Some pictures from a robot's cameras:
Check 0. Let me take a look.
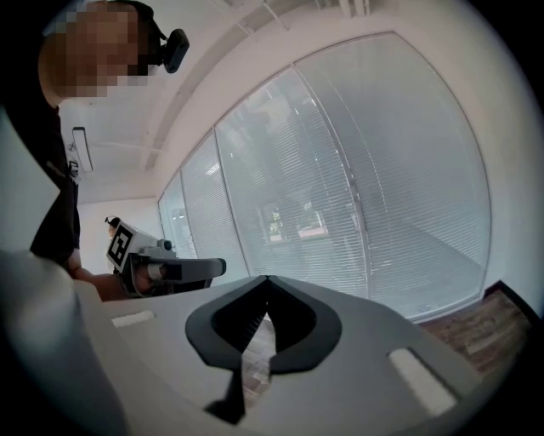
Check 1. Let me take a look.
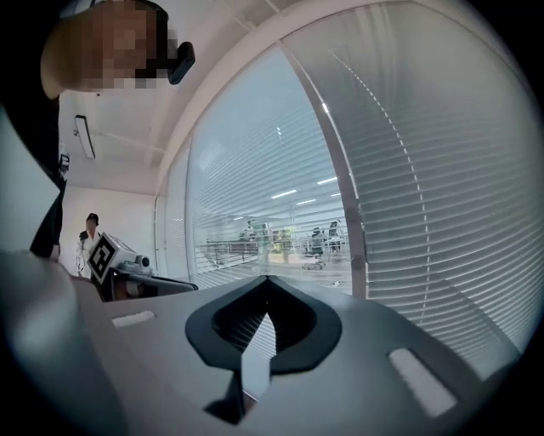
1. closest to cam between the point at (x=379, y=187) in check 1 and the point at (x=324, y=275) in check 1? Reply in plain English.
The point at (x=379, y=187) in check 1 is the nearer one.
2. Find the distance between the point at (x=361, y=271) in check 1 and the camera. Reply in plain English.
About 25.6 cm from the camera.
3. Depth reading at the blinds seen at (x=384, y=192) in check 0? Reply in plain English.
It's 61.6 cm away.
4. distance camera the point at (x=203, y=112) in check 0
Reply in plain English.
It's roughly 137.0 cm from the lens.
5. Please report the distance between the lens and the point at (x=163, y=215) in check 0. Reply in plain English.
Maybe 245.5 cm.
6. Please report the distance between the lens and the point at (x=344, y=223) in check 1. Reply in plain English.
Maybe 29.9 cm.
